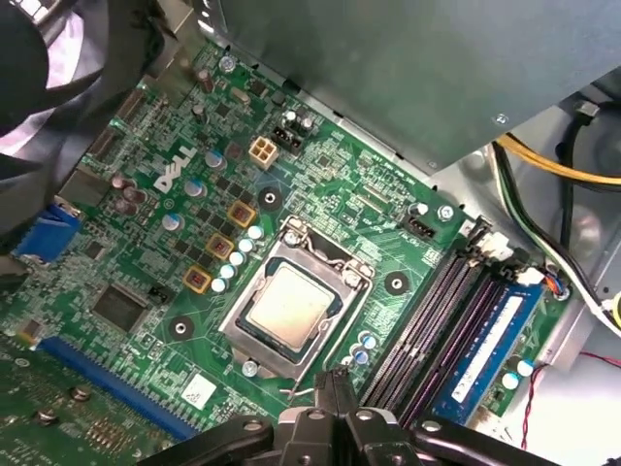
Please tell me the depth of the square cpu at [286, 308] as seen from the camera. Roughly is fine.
around 18 centimetres
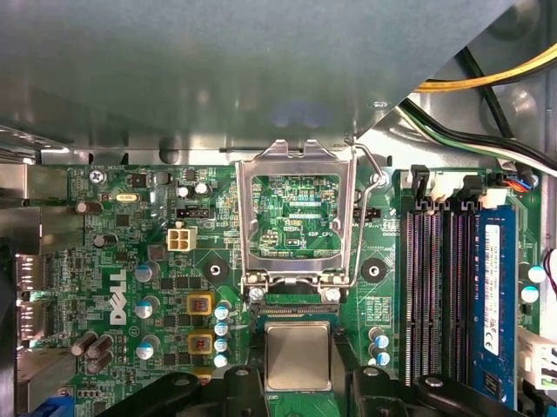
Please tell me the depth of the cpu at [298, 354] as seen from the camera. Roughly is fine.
around 16 centimetres
